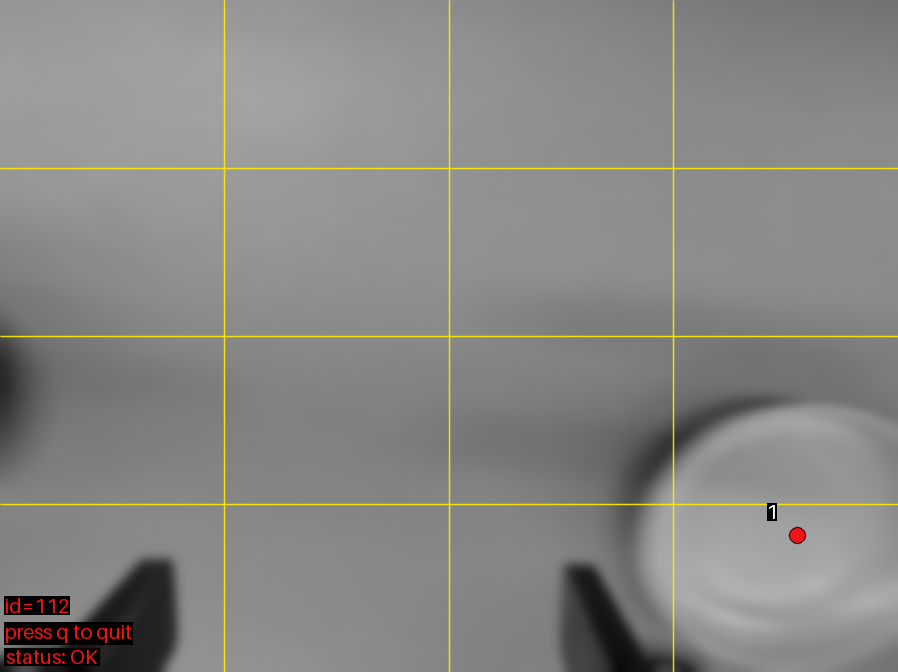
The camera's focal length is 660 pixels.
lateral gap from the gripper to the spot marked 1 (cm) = 27.7 to the right
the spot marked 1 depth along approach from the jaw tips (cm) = 27.7
